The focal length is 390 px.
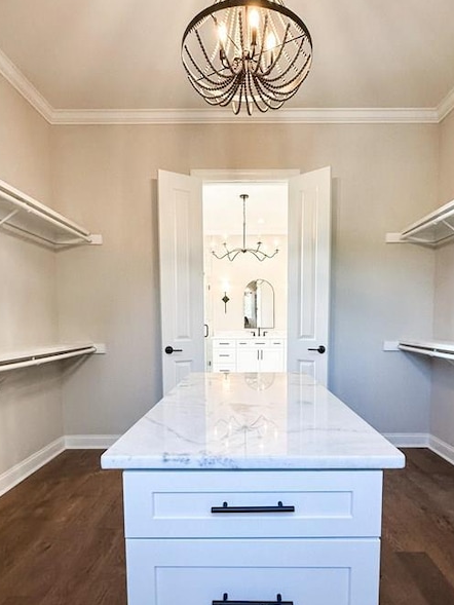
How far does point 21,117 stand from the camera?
307cm

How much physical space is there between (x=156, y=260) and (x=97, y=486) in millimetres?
1855

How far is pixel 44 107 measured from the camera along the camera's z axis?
336 centimetres

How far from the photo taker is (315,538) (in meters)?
0.80

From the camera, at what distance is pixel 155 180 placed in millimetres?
3465

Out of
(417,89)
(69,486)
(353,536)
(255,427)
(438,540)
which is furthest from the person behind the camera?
(417,89)

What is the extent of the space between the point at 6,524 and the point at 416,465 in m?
2.79

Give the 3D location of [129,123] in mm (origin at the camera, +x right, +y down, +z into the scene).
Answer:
(-806, -1468, 3477)

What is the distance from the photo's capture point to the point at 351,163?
134 inches

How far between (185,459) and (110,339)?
2758mm

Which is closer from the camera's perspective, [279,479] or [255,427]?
[279,479]

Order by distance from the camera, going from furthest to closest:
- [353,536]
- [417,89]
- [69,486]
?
[417,89]
[69,486]
[353,536]

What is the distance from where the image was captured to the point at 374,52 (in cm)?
272

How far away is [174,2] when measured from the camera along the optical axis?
2.39m

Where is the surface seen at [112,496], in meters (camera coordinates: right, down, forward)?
(-0.74, 1.27, 2.40)

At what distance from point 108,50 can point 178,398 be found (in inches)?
97.9

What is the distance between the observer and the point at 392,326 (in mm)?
3313

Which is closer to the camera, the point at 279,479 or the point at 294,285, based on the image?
the point at 279,479

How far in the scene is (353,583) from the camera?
2.59 feet

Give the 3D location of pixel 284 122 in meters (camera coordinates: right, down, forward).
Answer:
(0.49, -1.48, 3.42)

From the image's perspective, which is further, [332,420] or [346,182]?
[346,182]

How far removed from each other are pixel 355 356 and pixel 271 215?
129 inches

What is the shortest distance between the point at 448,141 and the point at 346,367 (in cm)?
201
